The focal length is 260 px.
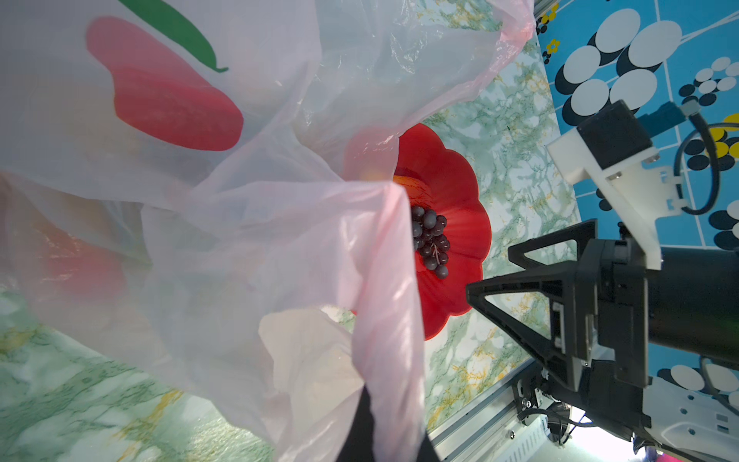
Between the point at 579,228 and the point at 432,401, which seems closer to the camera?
the point at 579,228

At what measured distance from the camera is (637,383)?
140 mm

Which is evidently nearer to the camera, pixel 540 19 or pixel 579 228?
pixel 579 228

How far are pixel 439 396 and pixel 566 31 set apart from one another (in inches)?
33.35

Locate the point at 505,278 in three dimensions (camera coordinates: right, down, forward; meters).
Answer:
(0.085, 0.039, 0.179)

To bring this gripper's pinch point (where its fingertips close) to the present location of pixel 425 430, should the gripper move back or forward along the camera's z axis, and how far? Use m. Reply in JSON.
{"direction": "back", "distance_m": 0.033}

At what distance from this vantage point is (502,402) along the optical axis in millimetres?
422

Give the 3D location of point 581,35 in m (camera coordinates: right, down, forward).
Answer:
(0.495, -0.422, 0.639)

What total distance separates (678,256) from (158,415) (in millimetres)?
402

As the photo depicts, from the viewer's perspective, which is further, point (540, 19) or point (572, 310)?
point (540, 19)

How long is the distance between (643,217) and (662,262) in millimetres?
27

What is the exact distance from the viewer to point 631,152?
0.488 ft

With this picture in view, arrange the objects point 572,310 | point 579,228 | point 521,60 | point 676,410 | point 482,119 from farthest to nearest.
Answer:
point 521,60 > point 482,119 > point 676,410 > point 579,228 > point 572,310

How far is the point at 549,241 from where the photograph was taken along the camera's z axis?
241mm

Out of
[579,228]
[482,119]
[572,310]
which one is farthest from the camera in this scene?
[482,119]

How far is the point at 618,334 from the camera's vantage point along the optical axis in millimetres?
145

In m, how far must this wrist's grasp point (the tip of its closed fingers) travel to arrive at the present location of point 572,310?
0.116

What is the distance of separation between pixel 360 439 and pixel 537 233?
584 millimetres

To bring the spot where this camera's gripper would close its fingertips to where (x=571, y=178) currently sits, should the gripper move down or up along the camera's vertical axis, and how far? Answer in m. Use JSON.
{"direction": "up", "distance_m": 0.074}

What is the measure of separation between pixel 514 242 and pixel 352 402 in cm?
38.5

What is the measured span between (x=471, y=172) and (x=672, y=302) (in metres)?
0.261

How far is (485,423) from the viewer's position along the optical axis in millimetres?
400

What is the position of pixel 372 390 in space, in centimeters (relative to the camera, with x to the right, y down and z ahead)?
(-0.3, 4.6, 7.3)

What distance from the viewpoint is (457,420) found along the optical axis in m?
0.378

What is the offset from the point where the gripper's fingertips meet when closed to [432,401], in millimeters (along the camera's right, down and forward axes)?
(70, 192, 267)

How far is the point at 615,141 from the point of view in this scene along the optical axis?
0.500 ft

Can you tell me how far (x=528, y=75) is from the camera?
2.021 feet
